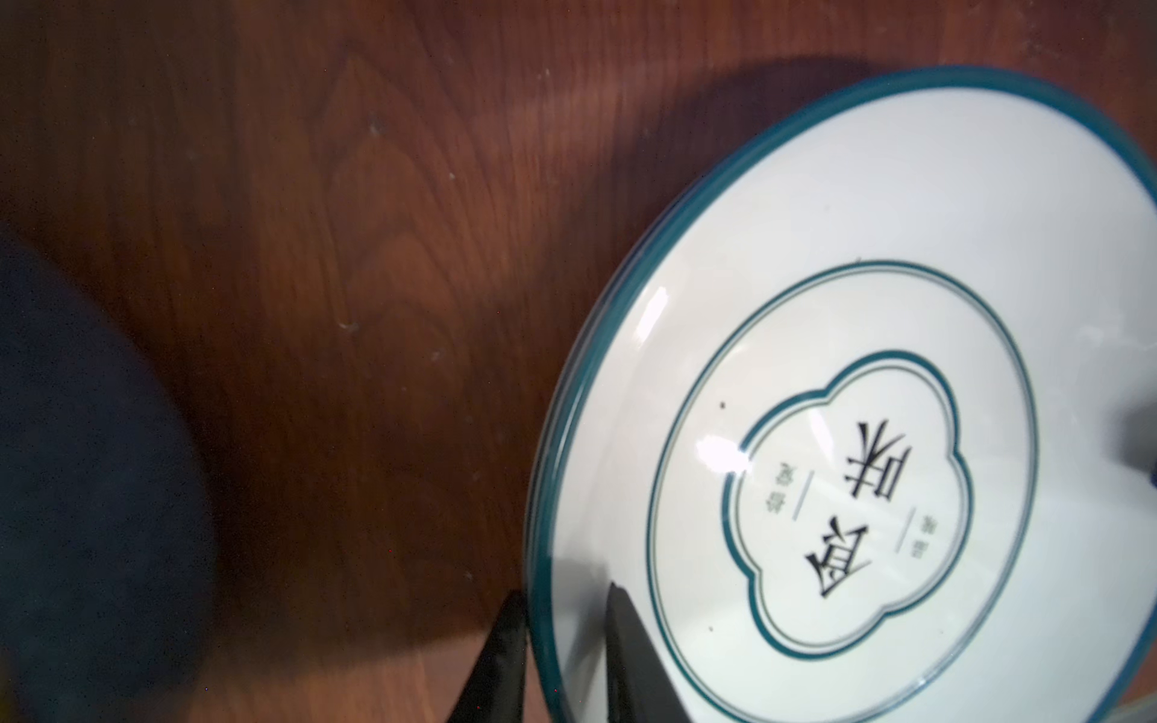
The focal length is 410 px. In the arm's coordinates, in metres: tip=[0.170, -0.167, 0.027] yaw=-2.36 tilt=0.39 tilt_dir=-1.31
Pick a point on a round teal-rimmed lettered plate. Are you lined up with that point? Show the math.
Round teal-rimmed lettered plate: pixel (845, 445)
Where the gripper would land: (565, 610)
Offset right in the image ≈ 0.085 m
Offset up in the image ≈ 0.029 m
Image right, in the arm's axes = (cos(yaw), sin(yaw)) = (cos(-2.36), sin(-2.36)) = (-0.710, -0.704)
Image up, in the arm's axes = (-sin(yaw), cos(yaw)) = (0.704, -0.710)
Move = offset right · image right + offset up · image up = 0.085 · (-0.710, -0.704) + 0.029 · (0.704, -0.710) = (-0.040, -0.080) m
Target = tip + move = (0.170, -0.167) + (-0.040, -0.080) = (0.130, -0.247) m
Distance to move = √((-0.040)² + (-0.080)²) = 0.089 m
Lined up (within 0.02 m)? 0.089 ≥ 0.02, so no
